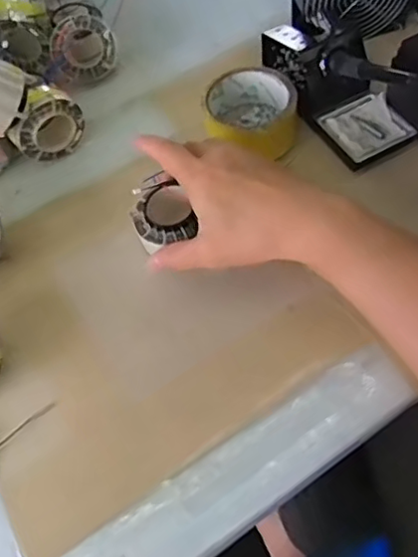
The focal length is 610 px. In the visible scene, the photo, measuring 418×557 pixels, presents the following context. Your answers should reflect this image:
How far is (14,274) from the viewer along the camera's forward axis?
21.20 inches

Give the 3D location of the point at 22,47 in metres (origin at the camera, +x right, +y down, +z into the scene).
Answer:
(-0.205, -0.257, 0.661)

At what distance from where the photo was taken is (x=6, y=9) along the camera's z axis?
0.643m

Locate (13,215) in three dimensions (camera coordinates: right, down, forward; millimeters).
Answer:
(-176, -60, 565)

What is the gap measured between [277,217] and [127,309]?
150mm

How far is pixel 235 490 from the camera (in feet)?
1.389

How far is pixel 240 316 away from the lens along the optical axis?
481 millimetres

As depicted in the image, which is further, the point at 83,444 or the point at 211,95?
the point at 211,95

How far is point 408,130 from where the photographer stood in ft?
1.742

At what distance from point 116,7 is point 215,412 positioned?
0.461 metres

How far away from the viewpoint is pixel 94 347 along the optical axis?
0.488 meters

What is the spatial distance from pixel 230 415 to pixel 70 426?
0.380 ft

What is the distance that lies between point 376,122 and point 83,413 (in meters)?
0.349

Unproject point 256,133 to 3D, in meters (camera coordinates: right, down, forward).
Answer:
(0.041, -0.124, 0.504)

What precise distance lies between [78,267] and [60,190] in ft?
0.288

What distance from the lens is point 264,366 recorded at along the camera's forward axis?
457 millimetres

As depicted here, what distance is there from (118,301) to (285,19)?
38.0 centimetres

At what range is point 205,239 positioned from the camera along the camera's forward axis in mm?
446

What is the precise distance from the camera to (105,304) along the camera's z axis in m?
0.504
